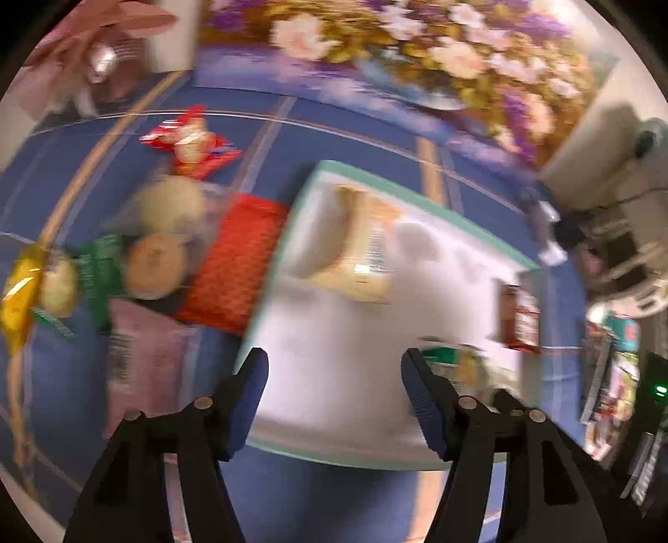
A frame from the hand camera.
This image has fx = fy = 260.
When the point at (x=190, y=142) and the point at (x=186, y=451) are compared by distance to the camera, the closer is the point at (x=186, y=451).
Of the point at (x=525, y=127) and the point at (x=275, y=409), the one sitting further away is the point at (x=525, y=127).
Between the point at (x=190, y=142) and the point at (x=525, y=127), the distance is forty-five centimetres.
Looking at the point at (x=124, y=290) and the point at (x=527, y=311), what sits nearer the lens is the point at (x=124, y=290).
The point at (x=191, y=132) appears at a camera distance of seventeen centimetres.
